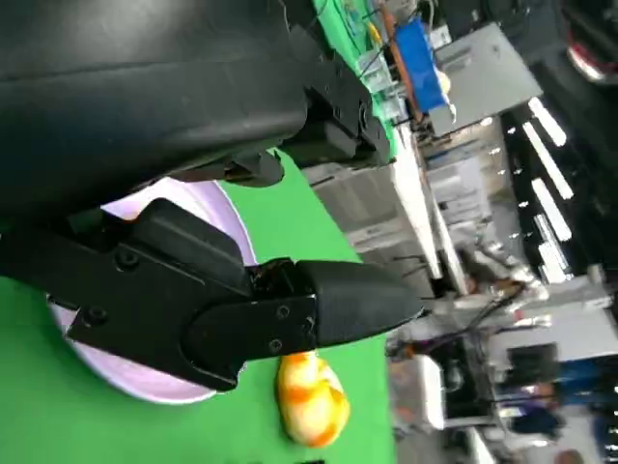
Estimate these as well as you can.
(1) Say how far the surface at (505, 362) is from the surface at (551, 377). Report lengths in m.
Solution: 0.35m
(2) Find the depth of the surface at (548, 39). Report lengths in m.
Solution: 1.89m
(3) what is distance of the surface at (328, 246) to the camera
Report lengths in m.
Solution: 0.63m
